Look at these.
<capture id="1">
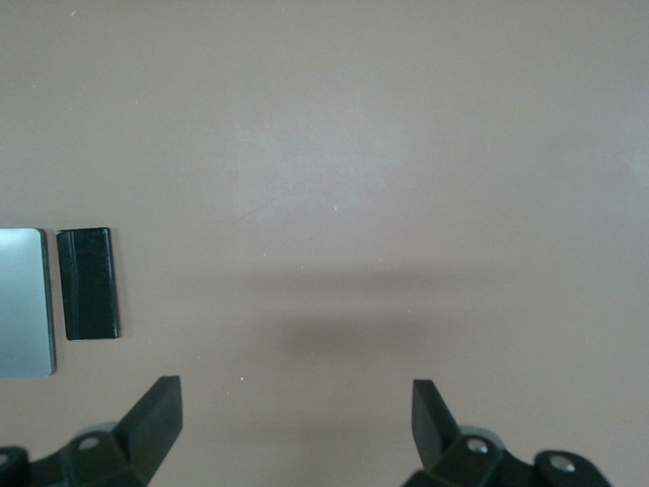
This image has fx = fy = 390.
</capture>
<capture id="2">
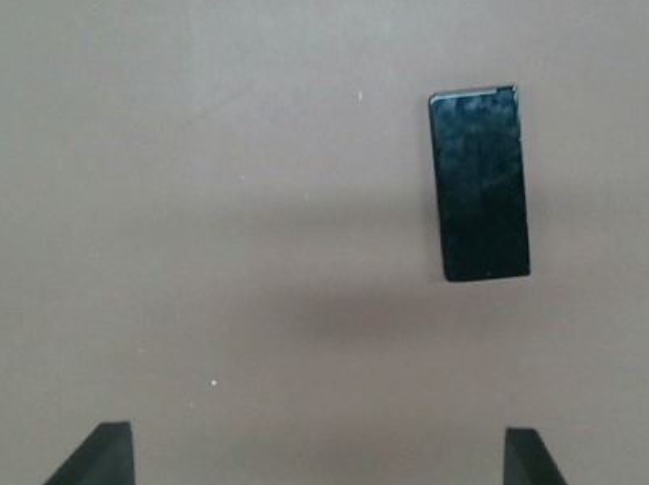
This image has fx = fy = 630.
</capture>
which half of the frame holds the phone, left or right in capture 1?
left
